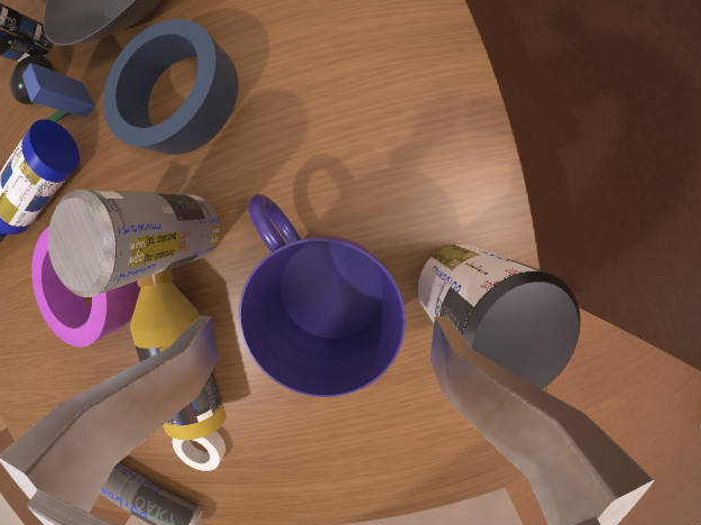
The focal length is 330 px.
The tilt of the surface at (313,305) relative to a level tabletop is 0°.
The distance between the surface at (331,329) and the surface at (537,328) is 16 cm.
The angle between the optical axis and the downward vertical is 9°.
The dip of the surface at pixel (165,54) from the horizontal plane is 90°.
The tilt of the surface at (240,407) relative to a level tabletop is 0°.
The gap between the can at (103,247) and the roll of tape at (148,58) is 4 cm.
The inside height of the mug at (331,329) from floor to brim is 8 cm.
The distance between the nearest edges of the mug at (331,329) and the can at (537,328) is 2 cm.
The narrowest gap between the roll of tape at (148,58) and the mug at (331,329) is 7 cm.
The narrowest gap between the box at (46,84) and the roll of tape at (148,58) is 6 cm.
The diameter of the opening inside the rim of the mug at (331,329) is 9 cm.
